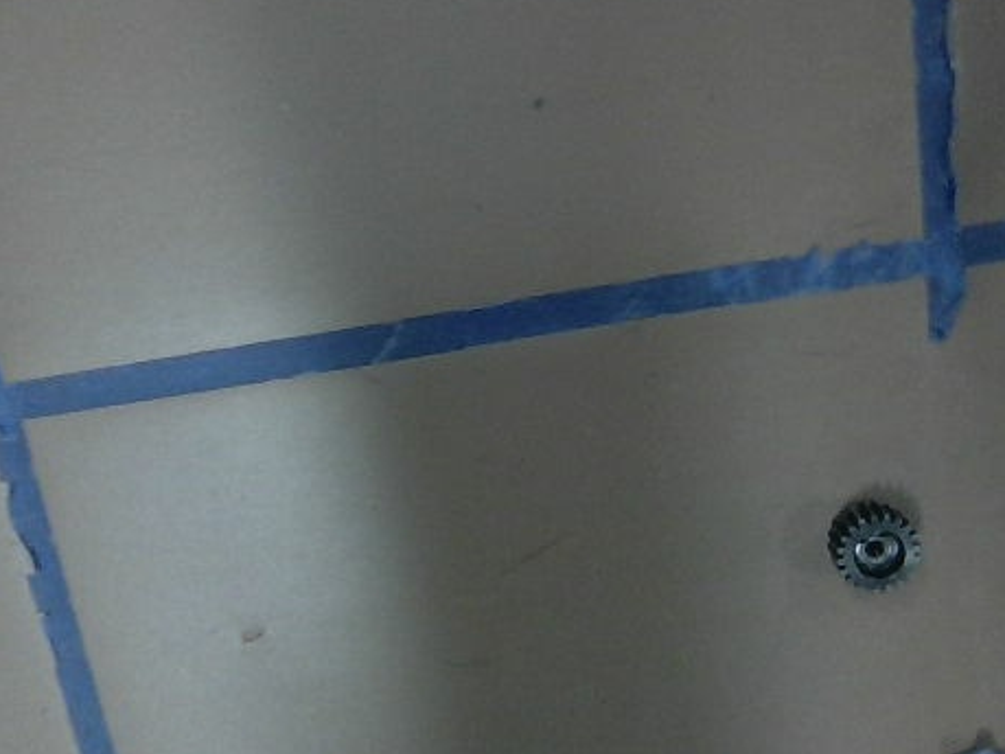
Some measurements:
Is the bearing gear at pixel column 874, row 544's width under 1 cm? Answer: No.
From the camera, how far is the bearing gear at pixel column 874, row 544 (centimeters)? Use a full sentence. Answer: The bearing gear at pixel column 874, row 544 appears at a camera distance of 26.6 cm.
